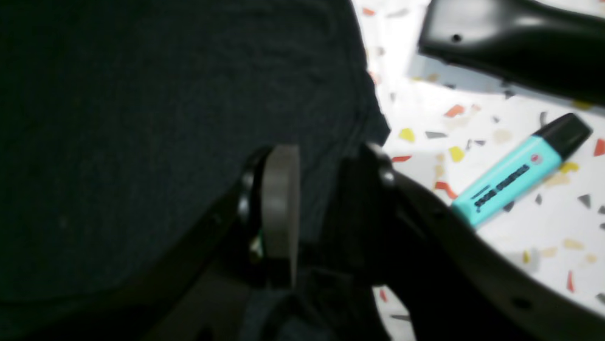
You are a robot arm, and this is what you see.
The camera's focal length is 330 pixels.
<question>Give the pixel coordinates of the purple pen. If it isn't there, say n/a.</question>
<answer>n/a</answer>
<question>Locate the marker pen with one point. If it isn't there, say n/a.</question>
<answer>(519, 170)</answer>
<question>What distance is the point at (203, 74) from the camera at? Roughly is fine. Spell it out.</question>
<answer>Ten inches.</answer>
